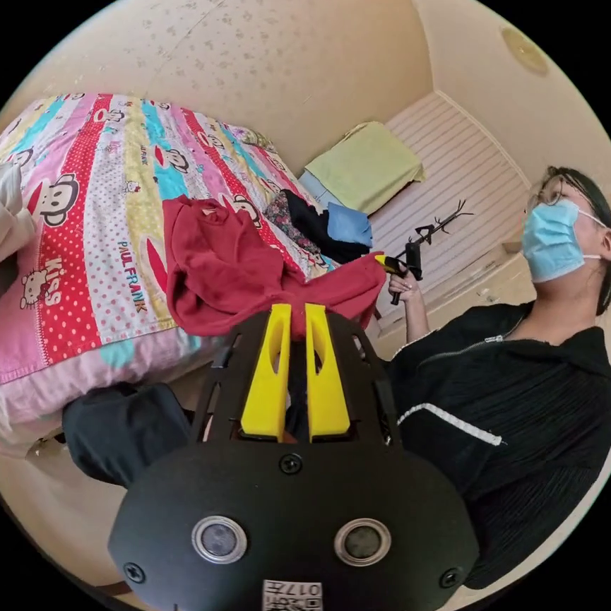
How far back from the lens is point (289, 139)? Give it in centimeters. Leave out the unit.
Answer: 175.3
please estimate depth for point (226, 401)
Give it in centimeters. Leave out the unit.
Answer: 6.6
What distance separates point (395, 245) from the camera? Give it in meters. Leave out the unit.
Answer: 2.573
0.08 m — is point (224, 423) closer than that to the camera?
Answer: yes
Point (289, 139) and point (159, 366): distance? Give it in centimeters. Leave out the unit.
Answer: 242.0
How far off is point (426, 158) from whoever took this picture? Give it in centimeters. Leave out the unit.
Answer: 190.5
